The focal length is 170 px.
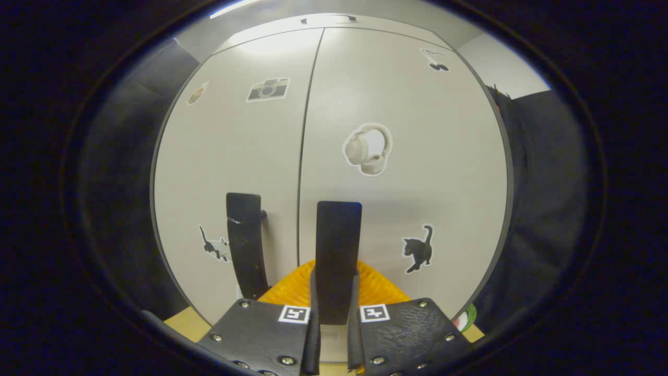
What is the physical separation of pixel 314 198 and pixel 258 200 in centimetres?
6.2

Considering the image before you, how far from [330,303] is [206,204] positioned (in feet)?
0.64

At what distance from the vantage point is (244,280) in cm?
11.3

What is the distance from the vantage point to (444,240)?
15.8 cm

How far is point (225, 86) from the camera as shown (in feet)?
0.55

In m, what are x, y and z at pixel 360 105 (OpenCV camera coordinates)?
(0.028, -0.109, 0.161)

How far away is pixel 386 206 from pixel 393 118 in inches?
4.33

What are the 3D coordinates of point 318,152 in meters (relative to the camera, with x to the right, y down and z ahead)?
(-0.017, -0.045, 0.163)

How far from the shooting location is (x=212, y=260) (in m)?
0.17

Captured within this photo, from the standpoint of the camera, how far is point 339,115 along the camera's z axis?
0.530 ft

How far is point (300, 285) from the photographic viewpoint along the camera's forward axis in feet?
0.31

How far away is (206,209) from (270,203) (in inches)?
3.98

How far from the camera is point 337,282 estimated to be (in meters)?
0.10

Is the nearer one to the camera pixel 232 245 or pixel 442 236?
pixel 232 245

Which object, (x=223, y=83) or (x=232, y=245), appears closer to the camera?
(x=232, y=245)

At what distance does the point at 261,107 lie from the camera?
0.545ft

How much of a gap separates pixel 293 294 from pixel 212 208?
16.5 cm

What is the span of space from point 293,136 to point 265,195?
77 millimetres

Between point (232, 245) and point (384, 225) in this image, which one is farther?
point (384, 225)

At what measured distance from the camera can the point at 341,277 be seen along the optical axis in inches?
4.17

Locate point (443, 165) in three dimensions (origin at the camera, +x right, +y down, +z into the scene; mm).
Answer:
(124, -34, 159)
